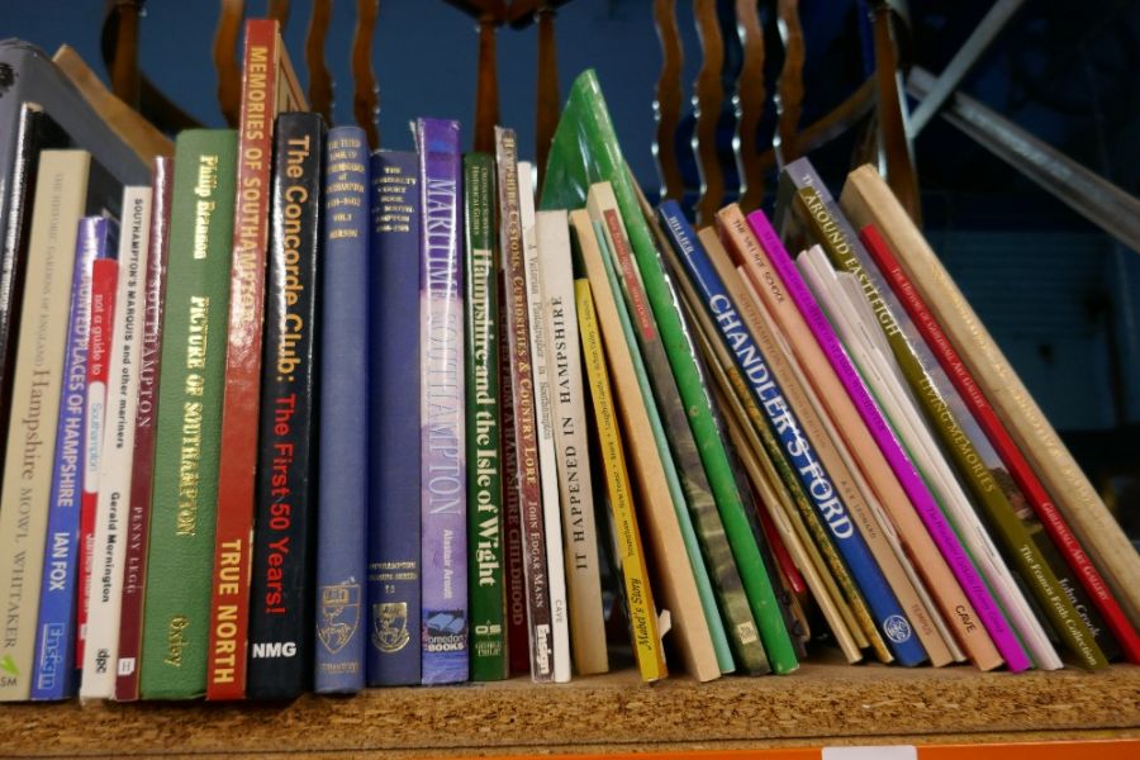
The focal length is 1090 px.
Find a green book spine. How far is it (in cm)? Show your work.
Position in the image: (674, 335)
Edges: (573, 91), (791, 669)
Apparent span = sqrt((791 - 573)^2 + (669 - 91)^2) = 618 px
Actual span ≈ 29.9 cm
Distance from the camera = focal length * actual span / apparent span = 1090 * 29.9 / 618 = 52.7 cm
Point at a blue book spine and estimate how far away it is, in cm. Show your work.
Position in the image: (343, 419)
Edges: (340, 689), (347, 127)
Apparent span = sqrt((347 - 340)^2 + (689 - 127)^2) = 562 px
Actual span ≈ 24.3 cm
Distance from the camera = focal length * actual span / apparent span = 1090 * 24.3 / 562 = 47.1 cm
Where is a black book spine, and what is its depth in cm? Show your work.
Position in the image: (288, 422)
Edges: (278, 696), (298, 113)
Apparent span = sqrt((298 - 278)^2 + (696 - 113)^2) = 583 px
Actual span ≈ 24.8 cm
Distance from the camera = focal length * actual span / apparent span = 1090 * 24.8 / 583 = 46.4 cm
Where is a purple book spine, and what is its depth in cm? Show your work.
Position in the image: (442, 408)
Edges: (435, 119), (446, 682)
Apparent span = sqrt((446 - 435)^2 + (682 - 119)^2) = 563 px
Actual span ≈ 25.3 cm
Distance from the camera = focal length * actual span / apparent span = 1090 * 25.3 / 563 = 49.0 cm
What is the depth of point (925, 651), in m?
0.491
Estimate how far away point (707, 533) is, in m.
0.486
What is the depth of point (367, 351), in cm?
49.3
